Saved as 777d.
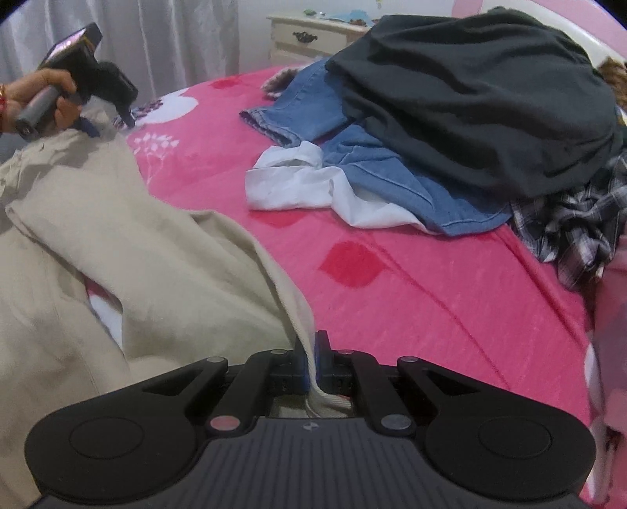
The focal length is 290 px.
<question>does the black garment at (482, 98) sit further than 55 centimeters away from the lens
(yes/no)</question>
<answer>No</answer>
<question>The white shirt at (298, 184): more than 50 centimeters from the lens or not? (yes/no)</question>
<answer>No</answer>
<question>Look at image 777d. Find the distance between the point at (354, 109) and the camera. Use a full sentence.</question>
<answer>From the lens, the point at (354, 109) is about 33.0 centimeters away.</answer>
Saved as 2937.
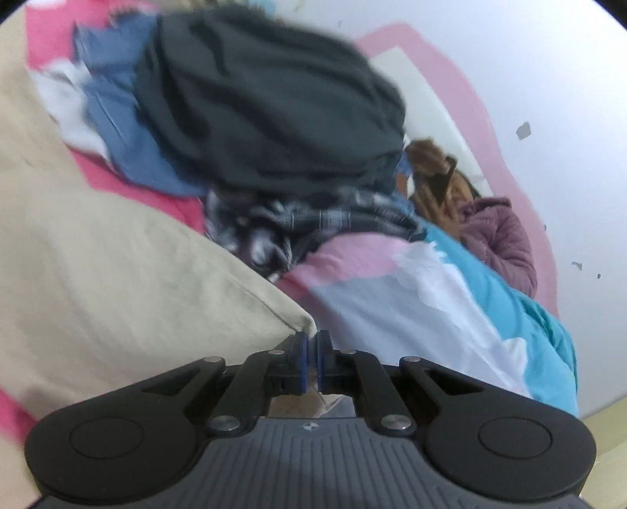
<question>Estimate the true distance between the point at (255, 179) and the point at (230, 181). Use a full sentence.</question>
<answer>As the crow flies, the point at (255, 179) to the point at (230, 181) is 3.0 centimeters.</answer>
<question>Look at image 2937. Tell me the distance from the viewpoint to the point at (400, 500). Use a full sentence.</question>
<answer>The camera sees the point at (400, 500) at a depth of 3.4 centimeters.</answer>
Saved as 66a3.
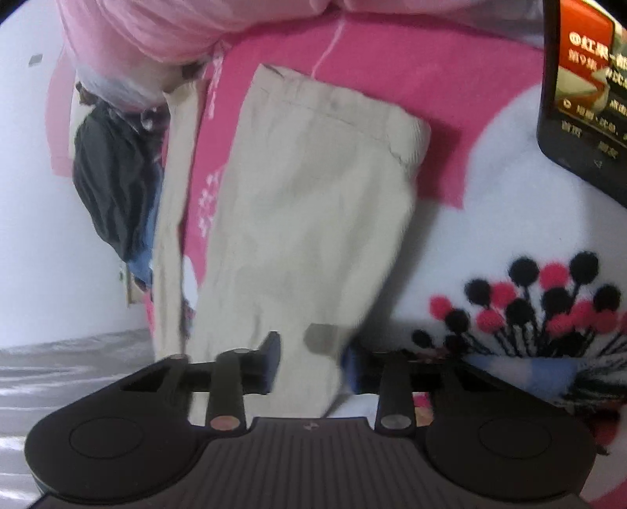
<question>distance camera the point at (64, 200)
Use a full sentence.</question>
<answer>The distance between the camera and the point at (64, 200) comes out to 120.6 centimeters.</answer>
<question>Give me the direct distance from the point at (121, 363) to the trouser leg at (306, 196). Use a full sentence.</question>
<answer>Going straight from the point at (121, 363) to the trouser leg at (306, 196) covers 172.4 centimeters.</answer>
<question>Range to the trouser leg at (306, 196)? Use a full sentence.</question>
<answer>Measured from the camera, the trouser leg at (306, 196) is 14.9 centimeters away.</answer>
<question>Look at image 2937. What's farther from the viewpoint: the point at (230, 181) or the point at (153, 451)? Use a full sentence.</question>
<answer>Of the pair the point at (230, 181) and the point at (153, 451), the one farther out is the point at (230, 181).</answer>
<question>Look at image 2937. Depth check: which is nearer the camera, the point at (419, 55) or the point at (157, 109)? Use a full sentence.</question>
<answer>Comparing the point at (419, 55) and the point at (157, 109), the smaller distance from the camera belongs to the point at (157, 109).</answer>
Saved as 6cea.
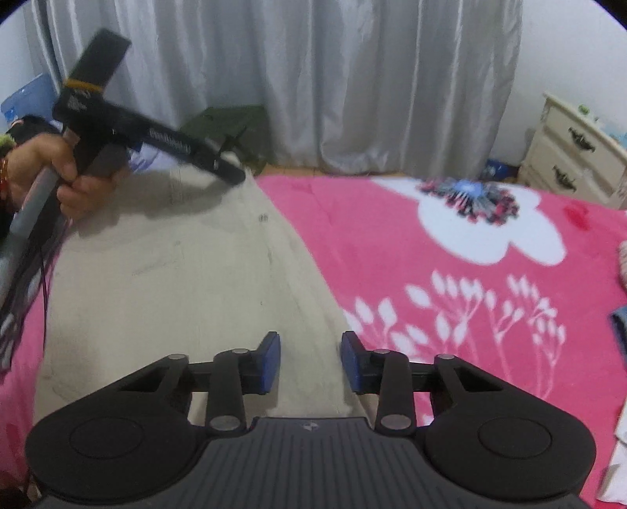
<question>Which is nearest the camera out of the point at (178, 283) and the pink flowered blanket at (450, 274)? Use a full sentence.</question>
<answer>In the depth comparison of the point at (178, 283) and the pink flowered blanket at (450, 274), the closer one is the point at (178, 283).</answer>
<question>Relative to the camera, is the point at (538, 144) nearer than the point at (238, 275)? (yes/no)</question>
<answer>No</answer>
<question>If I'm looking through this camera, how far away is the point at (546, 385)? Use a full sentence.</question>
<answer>Measured from the camera, the point at (546, 385) is 15.5 centimeters away.</answer>
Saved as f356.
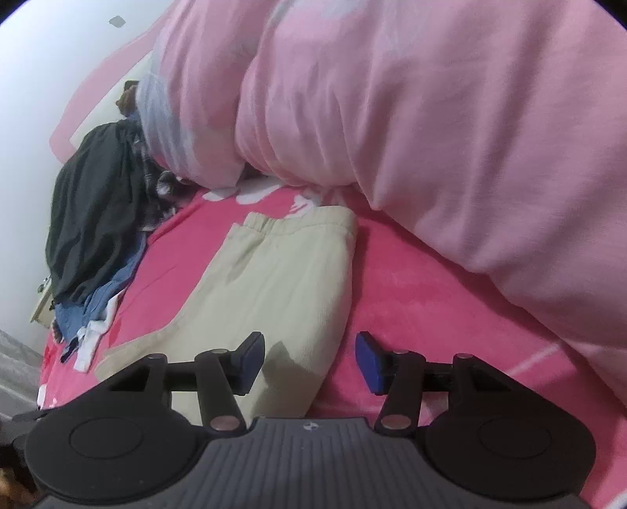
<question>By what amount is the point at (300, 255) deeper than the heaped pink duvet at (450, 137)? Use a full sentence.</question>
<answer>The depth of the point at (300, 255) exceeds that of the heaped pink duvet at (450, 137) by 11.3 centimeters.</answer>
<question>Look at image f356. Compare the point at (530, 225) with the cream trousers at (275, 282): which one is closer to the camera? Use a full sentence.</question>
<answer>Of the cream trousers at (275, 282) and the point at (530, 225), the one nearer the lens is the point at (530, 225).</answer>
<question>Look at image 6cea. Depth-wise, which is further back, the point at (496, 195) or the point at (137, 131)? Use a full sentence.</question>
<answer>Of the point at (496, 195) and the point at (137, 131), the more distant from the viewpoint is the point at (496, 195).</answer>
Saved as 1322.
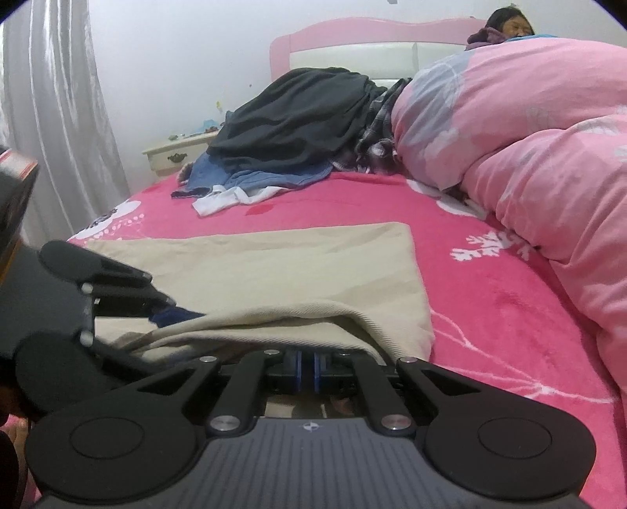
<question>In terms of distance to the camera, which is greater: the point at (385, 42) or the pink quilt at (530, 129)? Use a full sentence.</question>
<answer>Seen from the camera, of the point at (385, 42) and the pink quilt at (530, 129) the further one is the point at (385, 42).</answer>
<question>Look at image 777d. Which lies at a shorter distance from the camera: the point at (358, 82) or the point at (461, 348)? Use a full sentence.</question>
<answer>Checking the point at (358, 82) against the point at (461, 348), the one with less depth is the point at (461, 348).</answer>
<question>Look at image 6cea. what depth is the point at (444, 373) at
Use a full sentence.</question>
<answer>The depth of the point at (444, 373) is 7.8 centimeters.</answer>
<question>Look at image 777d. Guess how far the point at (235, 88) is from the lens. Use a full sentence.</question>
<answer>The point at (235, 88) has a depth from the camera of 43.3 centimeters.</answer>
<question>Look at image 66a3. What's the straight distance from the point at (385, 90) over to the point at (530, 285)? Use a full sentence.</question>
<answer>The direct distance between the point at (385, 90) and the point at (530, 285) works out to 9.8 centimeters.</answer>
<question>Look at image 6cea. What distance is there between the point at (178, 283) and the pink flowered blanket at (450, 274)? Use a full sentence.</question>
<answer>Between the point at (178, 283) and the pink flowered blanket at (450, 274), the distance is 20.3 centimeters.</answer>
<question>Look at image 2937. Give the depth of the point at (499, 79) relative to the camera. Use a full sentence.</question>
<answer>The photo places the point at (499, 79) at a depth of 80.6 centimeters.</answer>
